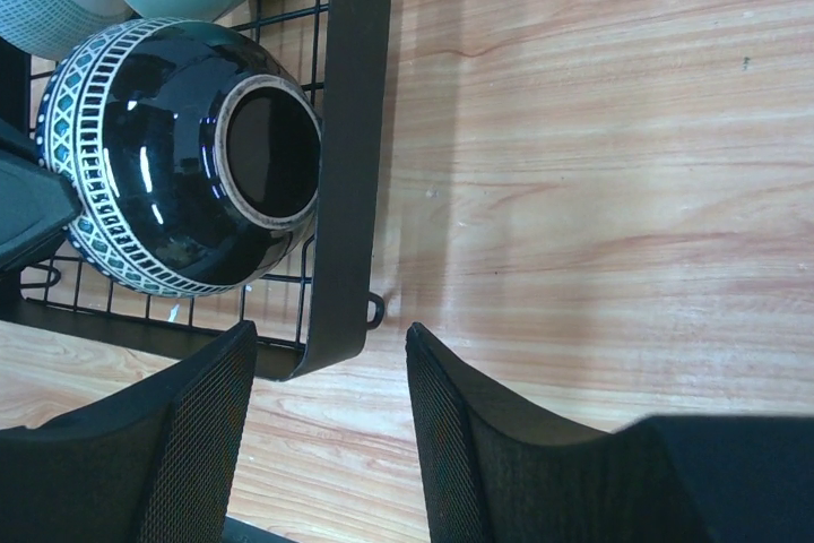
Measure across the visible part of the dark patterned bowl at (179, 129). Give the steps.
Actual size ≈ 8.4 cm
Opposite edges: (80, 191), (310, 107)
Size in pixels = √((310 - 80)² + (191 - 107)²) = 245 px
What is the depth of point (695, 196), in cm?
17.7
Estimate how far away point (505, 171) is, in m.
0.210
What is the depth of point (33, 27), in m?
0.226
